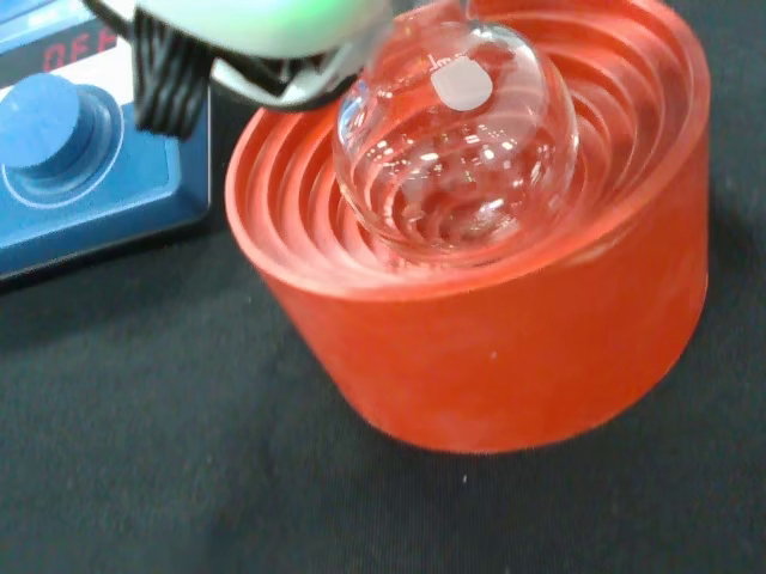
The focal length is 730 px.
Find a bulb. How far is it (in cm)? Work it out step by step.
Position in the image: (456, 138)
Opposite edges: (393, 248), (529, 45)
Span in the image = sqrt((529 - 393)^2 + (248 - 45)^2) = 244 px
True span: about 4.7 cm
Depth = focal length * true span / span in the image = 730 * 4.7 / 244 = 14.1 cm
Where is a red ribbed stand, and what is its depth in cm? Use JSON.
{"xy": [520, 352], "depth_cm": 12.5}
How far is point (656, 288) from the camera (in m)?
0.128
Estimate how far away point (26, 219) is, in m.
0.214
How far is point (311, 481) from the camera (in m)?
0.157
